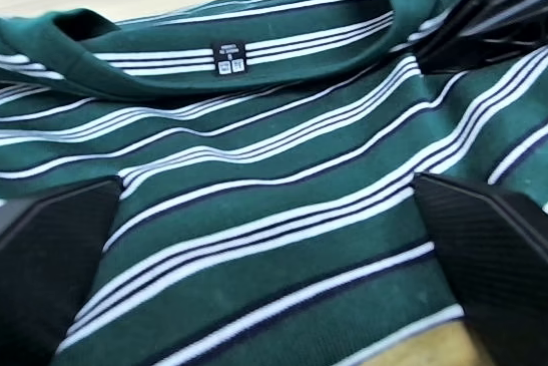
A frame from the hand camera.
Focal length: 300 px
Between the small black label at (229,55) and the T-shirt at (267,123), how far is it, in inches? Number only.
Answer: 1.7
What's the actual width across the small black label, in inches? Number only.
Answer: 0.6
